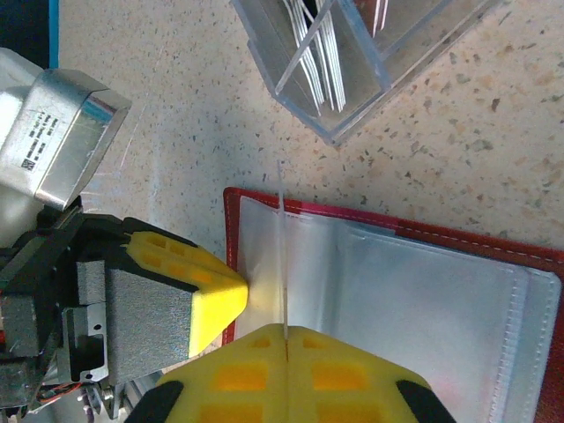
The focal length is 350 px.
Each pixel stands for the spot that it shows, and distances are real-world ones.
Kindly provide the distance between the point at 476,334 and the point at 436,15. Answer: approximately 4.0 inches
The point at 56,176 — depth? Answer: approximately 4.5 inches
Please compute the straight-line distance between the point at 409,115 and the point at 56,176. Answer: approximately 4.8 inches
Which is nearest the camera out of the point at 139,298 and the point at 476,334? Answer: the point at 476,334
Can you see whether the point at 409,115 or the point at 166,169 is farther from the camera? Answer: the point at 166,169
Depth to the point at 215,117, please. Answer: approximately 8.0 inches
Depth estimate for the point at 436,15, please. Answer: approximately 4.3 inches
